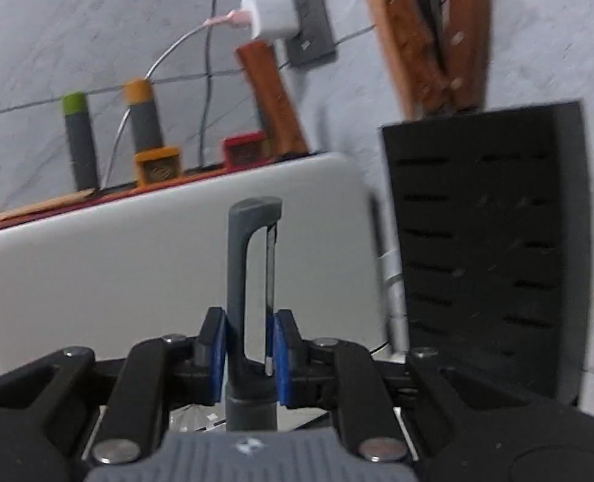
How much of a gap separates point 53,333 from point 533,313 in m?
0.347

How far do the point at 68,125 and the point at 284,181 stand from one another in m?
0.198

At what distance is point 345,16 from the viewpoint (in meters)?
0.429

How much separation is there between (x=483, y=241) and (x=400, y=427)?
0.273 metres

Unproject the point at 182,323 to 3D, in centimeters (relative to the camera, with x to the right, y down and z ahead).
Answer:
(-9.2, 6.8, 35.8)

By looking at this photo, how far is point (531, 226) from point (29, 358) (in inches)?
14.50

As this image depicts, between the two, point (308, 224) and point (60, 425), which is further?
point (308, 224)

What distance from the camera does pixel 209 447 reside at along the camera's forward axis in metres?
0.057

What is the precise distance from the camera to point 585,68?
0.818ft

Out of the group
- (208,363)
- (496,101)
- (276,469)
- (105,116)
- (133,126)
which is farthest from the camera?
(105,116)

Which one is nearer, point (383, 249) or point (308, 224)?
point (308, 224)

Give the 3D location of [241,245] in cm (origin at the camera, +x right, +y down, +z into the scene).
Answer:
(-1.5, 0.1, 12.5)

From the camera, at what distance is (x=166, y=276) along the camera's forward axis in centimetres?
34.7

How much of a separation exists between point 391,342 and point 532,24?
363mm

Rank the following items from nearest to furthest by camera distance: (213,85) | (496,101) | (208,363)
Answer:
(208,363), (496,101), (213,85)

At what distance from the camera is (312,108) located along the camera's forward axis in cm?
51.8

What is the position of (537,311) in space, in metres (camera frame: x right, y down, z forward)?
(0.168, 0.050, 0.282)

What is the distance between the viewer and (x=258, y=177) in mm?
386

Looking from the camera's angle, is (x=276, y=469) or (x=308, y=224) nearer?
(x=276, y=469)

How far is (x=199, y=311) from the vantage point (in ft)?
1.198

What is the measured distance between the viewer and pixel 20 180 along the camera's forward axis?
0.401 m

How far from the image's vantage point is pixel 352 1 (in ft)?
1.354

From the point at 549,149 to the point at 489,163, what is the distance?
49 millimetres
